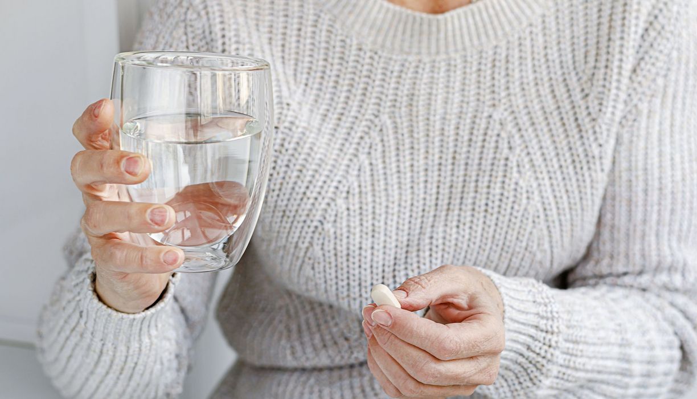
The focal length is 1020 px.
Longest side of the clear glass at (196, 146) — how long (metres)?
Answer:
~0.117m
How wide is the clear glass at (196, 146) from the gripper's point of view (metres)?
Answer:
~0.083m
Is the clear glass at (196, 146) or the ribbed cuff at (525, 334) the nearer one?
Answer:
the clear glass
